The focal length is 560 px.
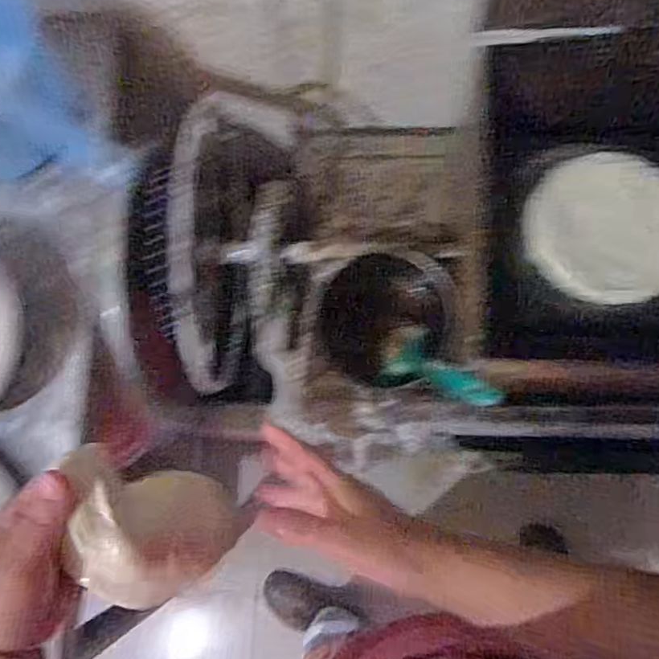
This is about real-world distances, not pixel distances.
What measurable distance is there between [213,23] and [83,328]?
36.1 centimetres

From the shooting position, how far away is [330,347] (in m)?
0.63

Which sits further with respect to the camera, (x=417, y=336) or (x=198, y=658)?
(x=198, y=658)

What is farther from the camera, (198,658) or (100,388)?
(198,658)

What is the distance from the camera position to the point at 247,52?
672mm

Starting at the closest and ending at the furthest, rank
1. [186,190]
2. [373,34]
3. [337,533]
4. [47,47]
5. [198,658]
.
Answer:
[337,533] < [186,190] < [47,47] < [373,34] < [198,658]

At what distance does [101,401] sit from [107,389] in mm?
14

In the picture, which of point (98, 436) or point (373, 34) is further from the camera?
point (373, 34)

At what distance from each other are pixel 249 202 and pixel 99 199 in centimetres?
16.3

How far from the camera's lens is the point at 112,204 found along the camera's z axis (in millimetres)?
624

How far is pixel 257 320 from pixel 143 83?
0.29 metres

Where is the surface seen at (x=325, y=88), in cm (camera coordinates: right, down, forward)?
(-0.6, -29.1, 72.0)

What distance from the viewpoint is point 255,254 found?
0.61 m

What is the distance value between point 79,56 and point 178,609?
108.4 centimetres

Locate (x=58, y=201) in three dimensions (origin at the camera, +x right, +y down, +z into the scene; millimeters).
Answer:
(-288, -134, 604)

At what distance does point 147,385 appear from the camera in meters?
0.64

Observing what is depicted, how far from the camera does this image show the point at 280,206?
25.55 inches

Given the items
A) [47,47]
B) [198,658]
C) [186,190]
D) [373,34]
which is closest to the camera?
[186,190]

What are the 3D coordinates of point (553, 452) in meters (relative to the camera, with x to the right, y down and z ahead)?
(0.309, 0.172, 0.772)

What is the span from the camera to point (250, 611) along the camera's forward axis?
1.21m

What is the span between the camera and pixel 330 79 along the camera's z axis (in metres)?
0.71

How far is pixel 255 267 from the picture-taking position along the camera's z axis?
61.0 cm

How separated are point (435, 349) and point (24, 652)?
1.404 ft
